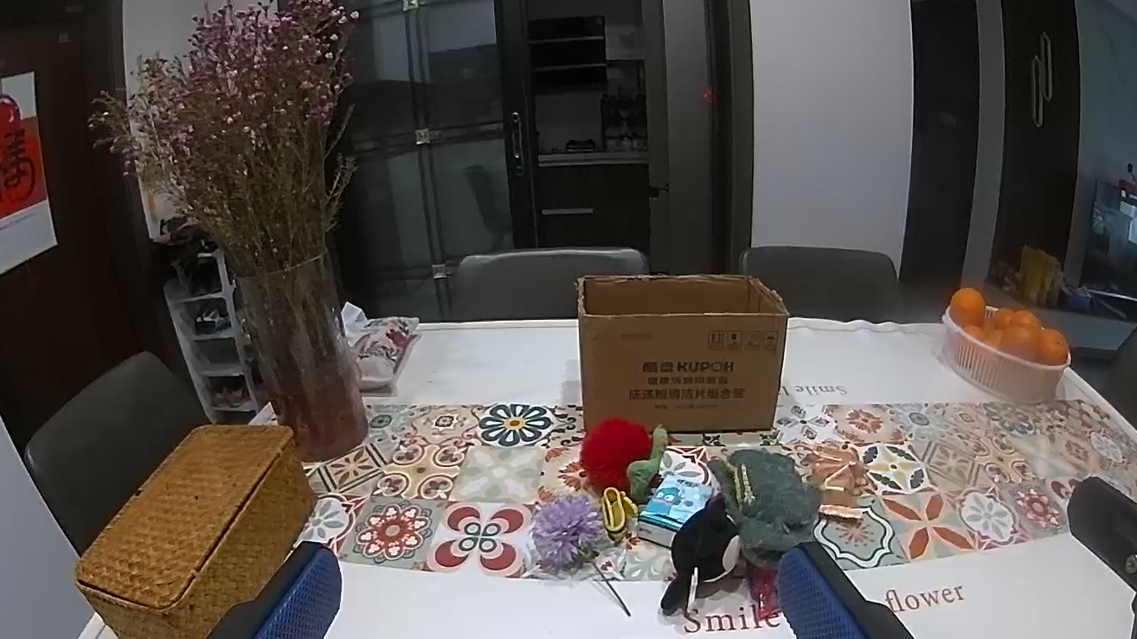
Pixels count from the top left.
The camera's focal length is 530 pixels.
the purple flower at (567, 531) width estimate = 6 centimeters.
the red pompom width estimate = 7 centimeters.
straight-line distance the woven basket at (207, 531) to the purple flower at (567, 531) = 31 centimeters.
farther of the woven basket at (207, 531) and the cardboard box at (677, 351) = The cardboard box.
the cardboard box at (677, 351) - width = 23 centimeters.
shallower of the red pompom and the purple flower at (567, 531) = The purple flower.
